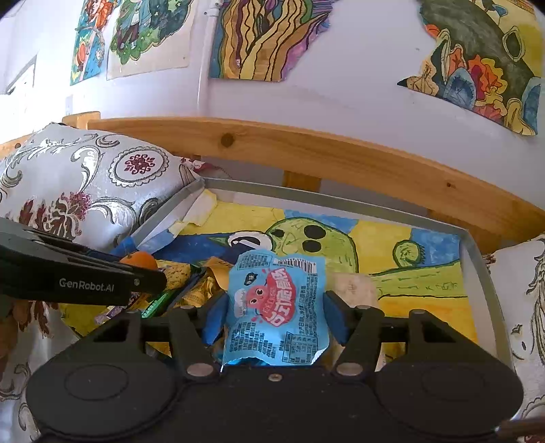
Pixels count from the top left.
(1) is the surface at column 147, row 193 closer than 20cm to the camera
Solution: no
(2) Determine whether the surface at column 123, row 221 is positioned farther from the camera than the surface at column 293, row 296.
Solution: yes
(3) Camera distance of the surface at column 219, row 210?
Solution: around 31.8cm
